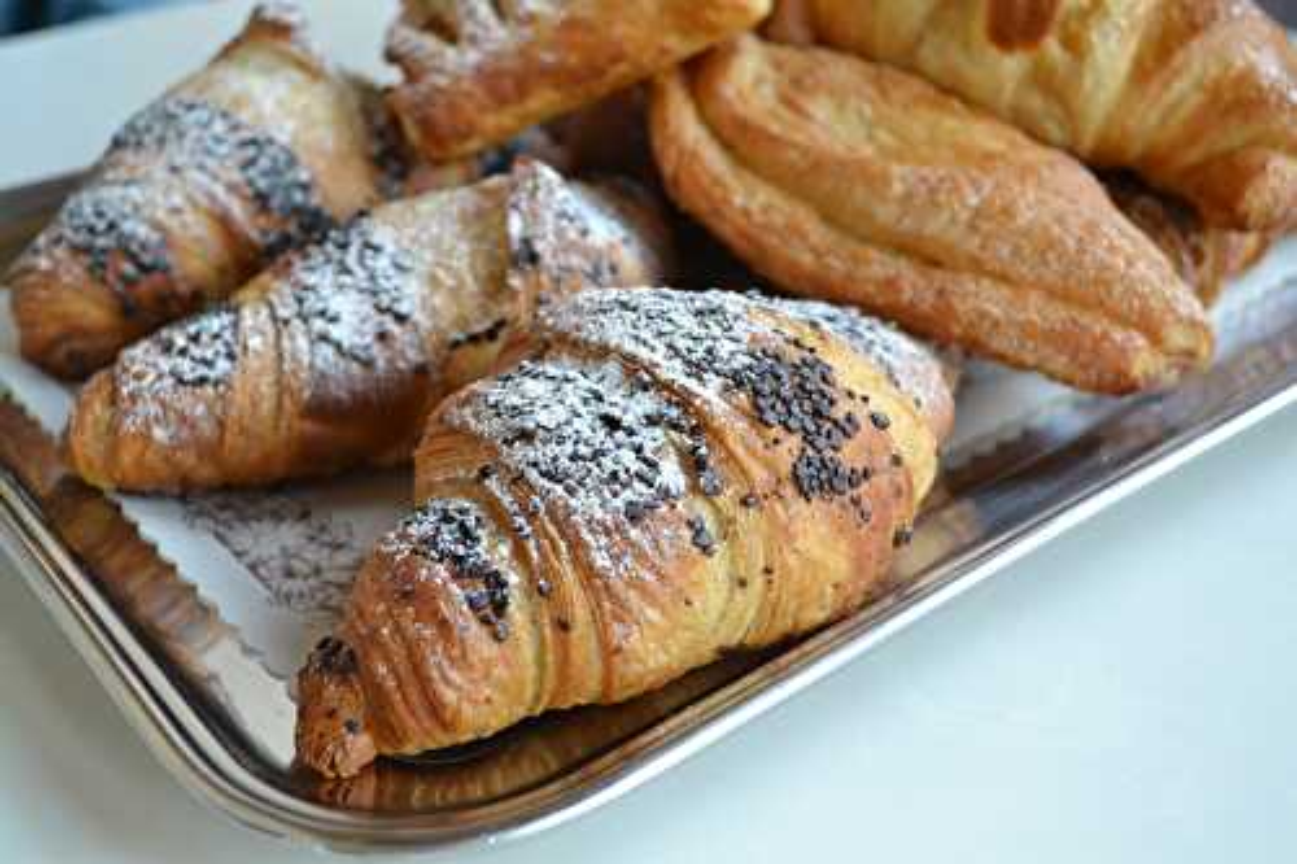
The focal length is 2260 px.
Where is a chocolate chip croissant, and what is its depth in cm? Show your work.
Pixel: (629, 517)
Edge pixels: (302, 699), (924, 351)
Size in pixels = √((924 - 302)² + (699 - 351)²) = 713 px
True size ≈ 13.5 cm
Depth = focal length · true size / size in pixels = 2260 · 13.5 / 713 = 42.8 cm
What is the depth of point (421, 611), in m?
0.409
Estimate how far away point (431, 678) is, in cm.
40.4
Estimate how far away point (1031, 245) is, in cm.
51.0
